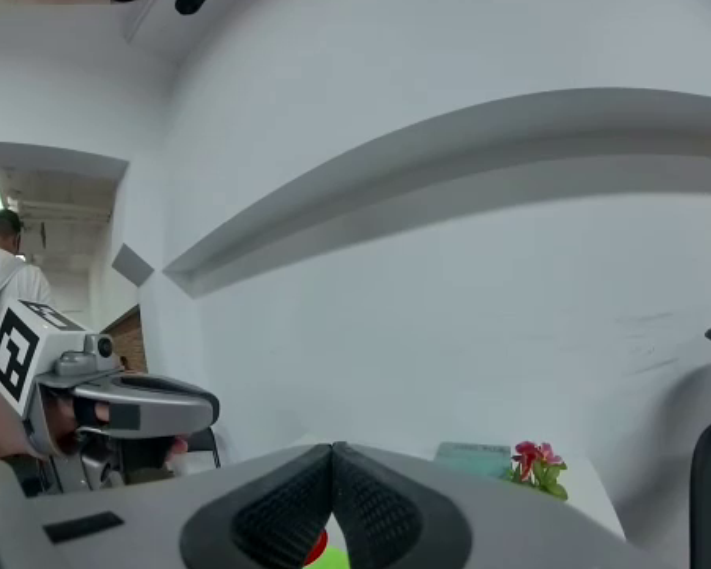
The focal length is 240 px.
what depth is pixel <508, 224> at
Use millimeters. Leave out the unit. 485
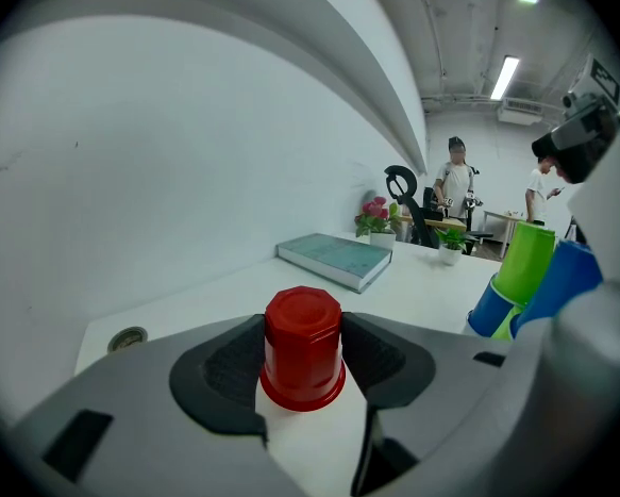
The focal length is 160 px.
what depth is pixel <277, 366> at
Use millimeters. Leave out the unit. 83
